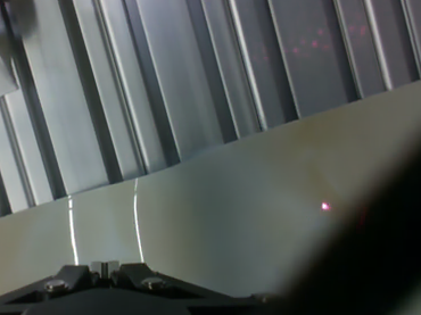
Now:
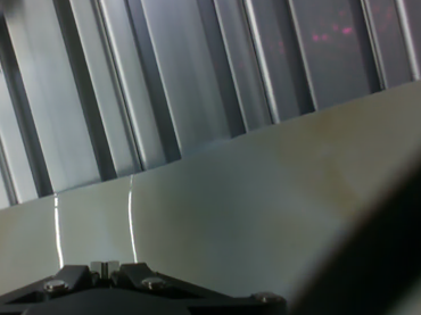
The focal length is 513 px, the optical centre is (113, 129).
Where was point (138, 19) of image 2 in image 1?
[140, 40]
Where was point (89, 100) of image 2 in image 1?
[97, 112]
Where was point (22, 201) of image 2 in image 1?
[39, 203]
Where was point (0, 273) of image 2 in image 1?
[20, 268]
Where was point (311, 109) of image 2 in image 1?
[295, 117]
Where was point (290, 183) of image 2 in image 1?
[278, 184]
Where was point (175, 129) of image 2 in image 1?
[175, 136]
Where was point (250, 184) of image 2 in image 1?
[243, 185]
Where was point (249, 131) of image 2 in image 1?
[241, 137]
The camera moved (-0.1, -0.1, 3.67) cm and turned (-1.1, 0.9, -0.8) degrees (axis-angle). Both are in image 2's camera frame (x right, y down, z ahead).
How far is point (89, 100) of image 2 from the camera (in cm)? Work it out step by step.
Match in image 1: (97, 112)
Lens distortion: small
Without the rotation = (97, 112) rotated by (1.1, -0.9, 0.8) degrees = (89, 102)
Parallax in y = 102 - 100 = 2 px, too small to triangulate
Estimated depth ≈ 30.3 cm
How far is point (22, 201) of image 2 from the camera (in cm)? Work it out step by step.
Match in image 1: (39, 203)
Lens distortion: small
Without the rotation = (39, 203) rotated by (1.1, -0.9, 0.8) degrees = (30, 192)
Parallax in y = 192 - 201 = -9 px, too small to triangulate
Estimated depth ≈ 31.0 cm
